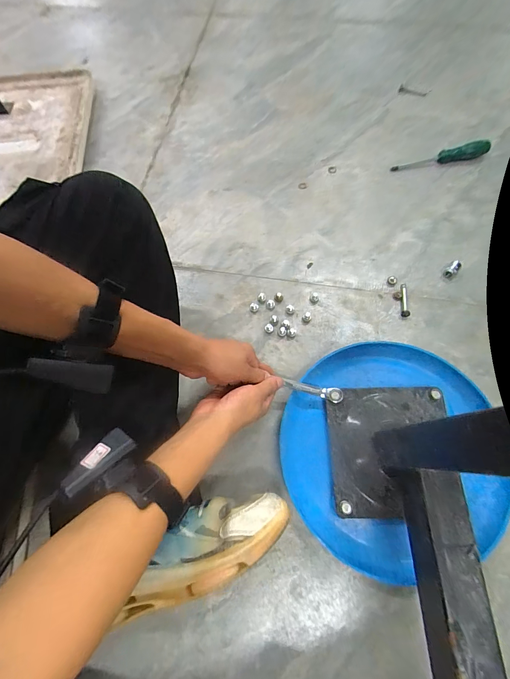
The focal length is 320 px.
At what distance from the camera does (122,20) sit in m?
0.856

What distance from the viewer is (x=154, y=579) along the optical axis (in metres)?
0.326

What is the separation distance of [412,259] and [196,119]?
0.549 meters

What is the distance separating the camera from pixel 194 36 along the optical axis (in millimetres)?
833

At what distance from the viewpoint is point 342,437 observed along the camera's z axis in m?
0.422

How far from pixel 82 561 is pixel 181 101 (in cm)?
85.9

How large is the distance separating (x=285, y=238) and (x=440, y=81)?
571mm

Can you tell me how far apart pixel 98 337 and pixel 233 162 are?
1.683 feet

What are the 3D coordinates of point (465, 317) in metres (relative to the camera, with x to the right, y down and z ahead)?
(0.340, -0.036, 0.512)

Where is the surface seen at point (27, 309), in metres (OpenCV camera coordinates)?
(-0.183, -0.025, 0.255)

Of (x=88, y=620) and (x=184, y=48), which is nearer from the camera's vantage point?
(x=88, y=620)

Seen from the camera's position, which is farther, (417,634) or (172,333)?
(417,634)

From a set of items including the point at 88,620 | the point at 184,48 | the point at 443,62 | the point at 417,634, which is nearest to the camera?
the point at 88,620

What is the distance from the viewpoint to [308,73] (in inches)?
29.44

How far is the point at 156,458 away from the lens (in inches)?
11.77

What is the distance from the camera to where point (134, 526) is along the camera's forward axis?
0.246 metres

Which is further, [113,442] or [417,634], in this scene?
[417,634]

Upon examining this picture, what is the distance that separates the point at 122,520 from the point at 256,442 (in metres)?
0.229

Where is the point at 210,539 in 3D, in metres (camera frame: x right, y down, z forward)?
(-0.047, 0.212, 0.335)

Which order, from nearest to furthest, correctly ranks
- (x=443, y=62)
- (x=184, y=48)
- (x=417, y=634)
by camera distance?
1. (x=417, y=634)
2. (x=443, y=62)
3. (x=184, y=48)

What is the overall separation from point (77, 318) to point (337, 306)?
387mm

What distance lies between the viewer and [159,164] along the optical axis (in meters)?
0.665

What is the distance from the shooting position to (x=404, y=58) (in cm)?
74.6
